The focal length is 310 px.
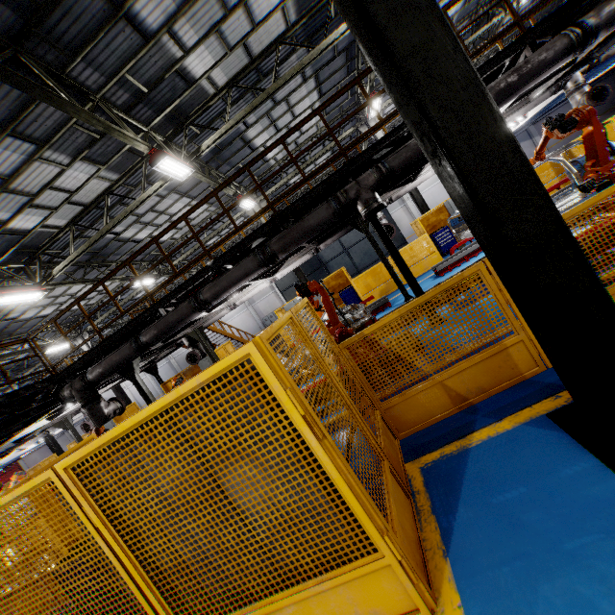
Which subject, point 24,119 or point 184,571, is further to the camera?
point 24,119

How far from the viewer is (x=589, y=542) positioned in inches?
77.3

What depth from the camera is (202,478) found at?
2244 mm

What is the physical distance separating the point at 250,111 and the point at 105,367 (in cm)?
870

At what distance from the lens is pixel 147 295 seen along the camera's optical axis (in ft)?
26.6

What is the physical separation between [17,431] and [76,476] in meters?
9.76

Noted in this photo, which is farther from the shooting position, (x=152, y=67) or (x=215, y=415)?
(x=152, y=67)

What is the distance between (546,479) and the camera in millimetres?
2475

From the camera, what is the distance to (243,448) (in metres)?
2.27

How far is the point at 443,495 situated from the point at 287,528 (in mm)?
1600

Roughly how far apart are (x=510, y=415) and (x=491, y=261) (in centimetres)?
182

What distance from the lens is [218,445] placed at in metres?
2.29

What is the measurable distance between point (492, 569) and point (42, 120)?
11261 mm

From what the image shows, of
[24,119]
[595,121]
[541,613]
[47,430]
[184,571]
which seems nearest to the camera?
[541,613]

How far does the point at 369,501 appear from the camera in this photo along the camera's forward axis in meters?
2.09

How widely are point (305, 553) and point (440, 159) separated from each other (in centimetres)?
308

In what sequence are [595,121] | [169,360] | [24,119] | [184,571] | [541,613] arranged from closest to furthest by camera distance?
[541,613], [184,571], [595,121], [24,119], [169,360]

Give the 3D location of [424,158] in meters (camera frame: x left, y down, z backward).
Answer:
(-2.36, -3.02, -6.22)

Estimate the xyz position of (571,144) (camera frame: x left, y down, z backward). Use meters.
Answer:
(-6.25, -3.86, -7.29)

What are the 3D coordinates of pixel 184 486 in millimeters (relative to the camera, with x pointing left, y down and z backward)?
(916, 1330, -2281)

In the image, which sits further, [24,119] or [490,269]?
[24,119]

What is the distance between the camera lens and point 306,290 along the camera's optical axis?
22.3 feet

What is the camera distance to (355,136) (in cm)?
2078
